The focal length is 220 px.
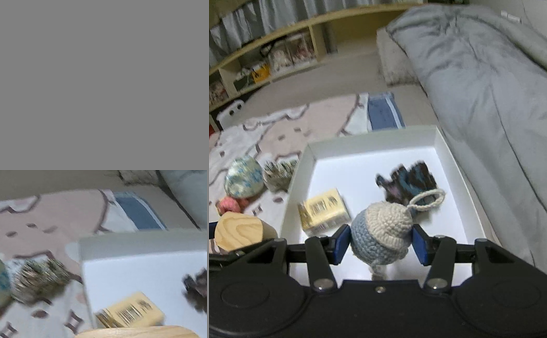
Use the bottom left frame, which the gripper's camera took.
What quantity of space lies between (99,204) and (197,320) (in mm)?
357

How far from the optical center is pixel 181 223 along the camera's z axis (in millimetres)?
542

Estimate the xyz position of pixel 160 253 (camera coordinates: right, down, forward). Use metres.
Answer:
(0.105, -0.003, 0.408)

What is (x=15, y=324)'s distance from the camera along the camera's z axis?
29.1 centimetres

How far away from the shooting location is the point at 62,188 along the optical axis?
0.680 m

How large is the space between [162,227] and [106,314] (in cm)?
29.3

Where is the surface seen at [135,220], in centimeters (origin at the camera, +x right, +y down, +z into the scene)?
(6.9, -7.6, 49.0)

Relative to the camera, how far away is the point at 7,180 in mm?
735

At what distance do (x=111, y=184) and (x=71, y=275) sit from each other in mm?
458

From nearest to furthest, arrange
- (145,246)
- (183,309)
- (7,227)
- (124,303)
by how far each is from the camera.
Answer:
1. (124,303)
2. (183,309)
3. (145,246)
4. (7,227)

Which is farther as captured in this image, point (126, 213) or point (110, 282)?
point (126, 213)

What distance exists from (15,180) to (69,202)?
332 millimetres

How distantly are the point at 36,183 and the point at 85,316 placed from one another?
55.4 centimetres

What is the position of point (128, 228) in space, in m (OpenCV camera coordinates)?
(0.051, -0.054, 0.459)

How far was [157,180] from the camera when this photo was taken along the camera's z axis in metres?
0.740

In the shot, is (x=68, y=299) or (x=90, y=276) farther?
(x=90, y=276)

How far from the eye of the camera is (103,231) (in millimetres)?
459

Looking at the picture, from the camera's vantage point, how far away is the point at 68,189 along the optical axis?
0.674 meters

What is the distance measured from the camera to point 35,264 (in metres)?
0.302

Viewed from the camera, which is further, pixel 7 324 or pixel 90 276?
pixel 90 276

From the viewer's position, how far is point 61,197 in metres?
0.569

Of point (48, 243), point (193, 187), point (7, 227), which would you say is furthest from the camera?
point (193, 187)

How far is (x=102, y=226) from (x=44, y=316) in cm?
23.6
